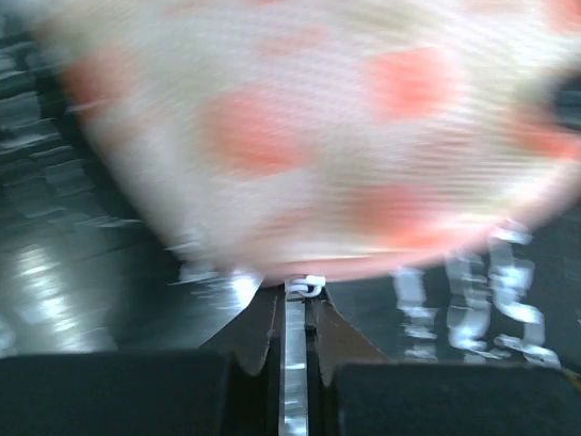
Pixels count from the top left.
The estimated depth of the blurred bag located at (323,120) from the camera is 0.14m.
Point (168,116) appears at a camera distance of 0.15m.
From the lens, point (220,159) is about 0.15m away.
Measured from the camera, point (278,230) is 0.15m away.
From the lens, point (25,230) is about 0.17m away.
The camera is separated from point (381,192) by 0.15m.
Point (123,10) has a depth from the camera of 0.15m.
